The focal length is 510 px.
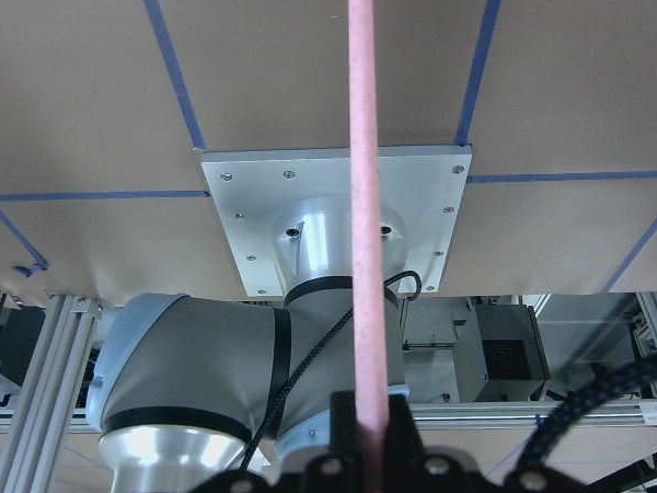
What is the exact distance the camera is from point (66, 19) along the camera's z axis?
0.363 metres

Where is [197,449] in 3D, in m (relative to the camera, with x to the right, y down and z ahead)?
(-0.093, 0.145, 0.365)

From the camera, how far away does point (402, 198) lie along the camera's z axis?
0.513 metres

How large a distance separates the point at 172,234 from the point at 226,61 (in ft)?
0.821

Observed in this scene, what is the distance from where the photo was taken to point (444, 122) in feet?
1.457

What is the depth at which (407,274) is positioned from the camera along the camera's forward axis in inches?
20.64

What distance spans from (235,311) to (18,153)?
253 millimetres

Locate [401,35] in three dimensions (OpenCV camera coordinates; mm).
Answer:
(54, -155, 374)

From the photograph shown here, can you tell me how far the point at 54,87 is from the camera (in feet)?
1.352

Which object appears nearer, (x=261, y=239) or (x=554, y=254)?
(x=261, y=239)

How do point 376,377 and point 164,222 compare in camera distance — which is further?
point 164,222

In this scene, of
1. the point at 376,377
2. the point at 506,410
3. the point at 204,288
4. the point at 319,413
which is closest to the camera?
the point at 376,377

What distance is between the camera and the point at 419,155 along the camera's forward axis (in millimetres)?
463

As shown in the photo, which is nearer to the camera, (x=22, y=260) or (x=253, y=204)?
(x=253, y=204)

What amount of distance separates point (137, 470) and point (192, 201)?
265 mm

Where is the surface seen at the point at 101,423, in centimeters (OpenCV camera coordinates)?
(-17.2, 13.4, 38.6)

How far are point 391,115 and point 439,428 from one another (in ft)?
3.079

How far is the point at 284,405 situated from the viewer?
16.24 inches

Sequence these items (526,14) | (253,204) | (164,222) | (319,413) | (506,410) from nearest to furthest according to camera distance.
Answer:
(526,14) → (319,413) → (253,204) → (164,222) → (506,410)

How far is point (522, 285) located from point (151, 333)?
0.480 m

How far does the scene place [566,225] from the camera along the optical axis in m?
0.565

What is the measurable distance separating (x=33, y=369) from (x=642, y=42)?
2.404ft

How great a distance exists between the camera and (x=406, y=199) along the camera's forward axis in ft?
1.689
